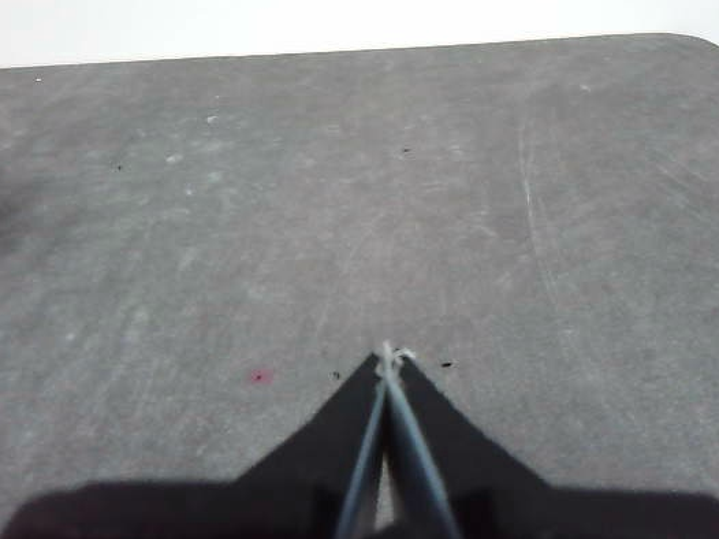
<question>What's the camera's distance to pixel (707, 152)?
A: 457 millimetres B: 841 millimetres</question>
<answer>A</answer>
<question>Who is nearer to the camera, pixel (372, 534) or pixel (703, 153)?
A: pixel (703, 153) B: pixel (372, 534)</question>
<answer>B</answer>
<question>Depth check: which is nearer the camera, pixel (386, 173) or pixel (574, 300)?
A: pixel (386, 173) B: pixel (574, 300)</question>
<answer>B</answer>
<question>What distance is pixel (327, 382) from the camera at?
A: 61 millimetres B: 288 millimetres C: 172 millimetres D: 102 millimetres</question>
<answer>B</answer>
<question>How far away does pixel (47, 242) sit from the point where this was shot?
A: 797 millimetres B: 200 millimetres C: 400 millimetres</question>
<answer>C</answer>
